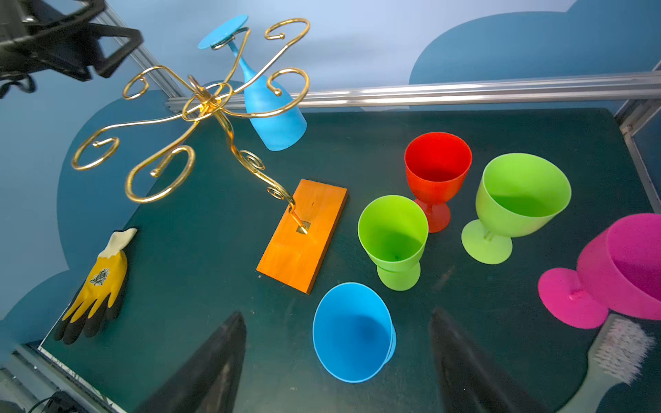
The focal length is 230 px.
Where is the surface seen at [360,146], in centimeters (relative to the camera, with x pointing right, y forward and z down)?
(7.5, 58.5, -11.2)

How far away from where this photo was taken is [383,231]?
1.136 feet

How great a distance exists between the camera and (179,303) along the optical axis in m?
0.502

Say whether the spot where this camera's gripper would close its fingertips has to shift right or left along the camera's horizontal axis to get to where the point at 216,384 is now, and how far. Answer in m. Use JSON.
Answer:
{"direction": "left", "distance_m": 0.040}

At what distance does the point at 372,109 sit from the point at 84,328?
0.818 m

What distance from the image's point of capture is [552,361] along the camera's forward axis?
307 millimetres

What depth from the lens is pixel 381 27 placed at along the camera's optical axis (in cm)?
47.6

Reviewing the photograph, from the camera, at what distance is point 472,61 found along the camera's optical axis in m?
0.477

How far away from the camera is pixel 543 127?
0.477 metres

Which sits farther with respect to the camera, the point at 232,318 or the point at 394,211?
the point at 394,211

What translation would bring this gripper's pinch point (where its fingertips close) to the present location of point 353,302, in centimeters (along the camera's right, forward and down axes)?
(2.7, 19.7, 7.8)

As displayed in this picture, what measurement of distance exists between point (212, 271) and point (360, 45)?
57.4 cm

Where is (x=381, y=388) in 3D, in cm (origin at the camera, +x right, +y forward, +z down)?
(7.4, 34.0, 26.8)

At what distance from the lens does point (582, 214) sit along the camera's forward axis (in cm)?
38.3

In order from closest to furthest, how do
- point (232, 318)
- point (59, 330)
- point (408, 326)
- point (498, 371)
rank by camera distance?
point (498, 371), point (232, 318), point (408, 326), point (59, 330)

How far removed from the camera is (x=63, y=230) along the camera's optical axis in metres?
0.621

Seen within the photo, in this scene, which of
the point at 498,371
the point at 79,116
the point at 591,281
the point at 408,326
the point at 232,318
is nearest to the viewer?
the point at 498,371

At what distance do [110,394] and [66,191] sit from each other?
49.4 cm

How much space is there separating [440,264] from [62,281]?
95.6cm

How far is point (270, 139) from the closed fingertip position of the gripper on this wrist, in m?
0.335

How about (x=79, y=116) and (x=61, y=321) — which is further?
(x=79, y=116)

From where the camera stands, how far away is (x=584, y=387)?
286 mm

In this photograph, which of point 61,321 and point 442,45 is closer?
point 442,45

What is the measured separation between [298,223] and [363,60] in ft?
1.247

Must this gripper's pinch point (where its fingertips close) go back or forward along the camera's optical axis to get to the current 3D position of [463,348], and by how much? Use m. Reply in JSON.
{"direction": "back", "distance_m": 0.022}

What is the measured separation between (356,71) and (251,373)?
626mm

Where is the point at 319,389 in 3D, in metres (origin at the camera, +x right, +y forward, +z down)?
(-0.019, 0.359, 0.284)
